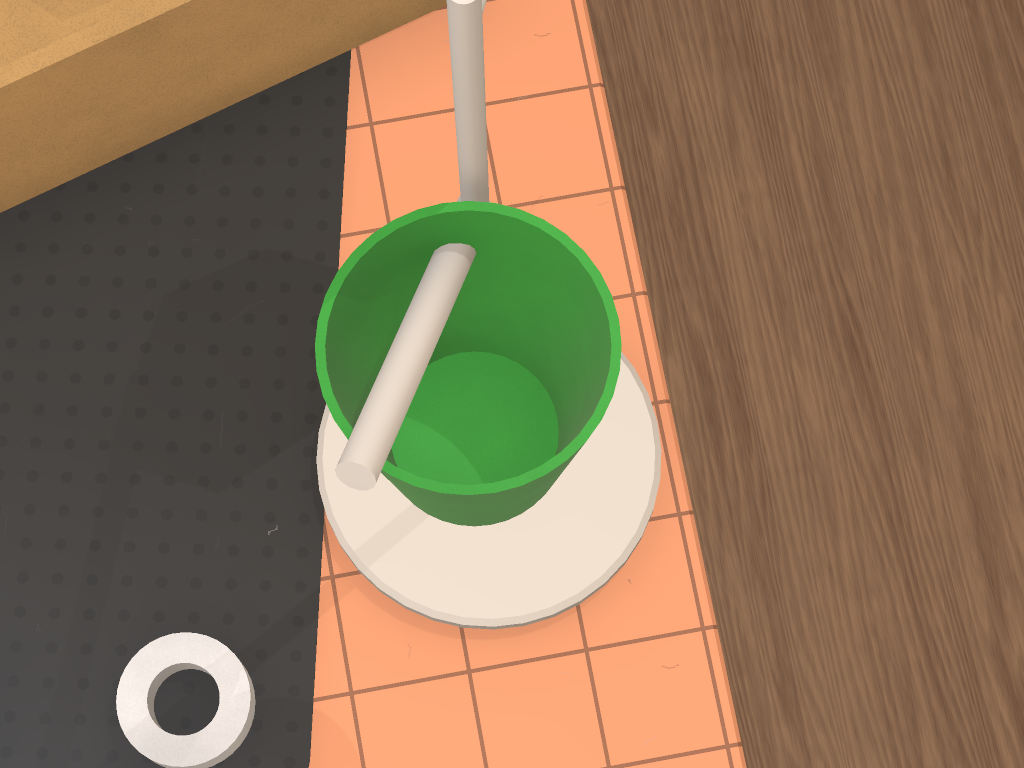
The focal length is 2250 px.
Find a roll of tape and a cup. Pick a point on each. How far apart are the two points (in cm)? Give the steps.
Roll of tape: pixel (146, 686), depth ≈ 98.9 cm
Cup: pixel (487, 360), depth ≈ 76.1 cm
Difference across the image ≈ 20.8 cm
Depth difference = 98.9 - 76.1 = 22.8 cm
Distance = √(difference across the image² + depth difference²) = √(20.8² + 22.8²) = 30.9 cm
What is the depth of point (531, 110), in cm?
108.4
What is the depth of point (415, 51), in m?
1.092
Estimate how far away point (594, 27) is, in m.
2.081
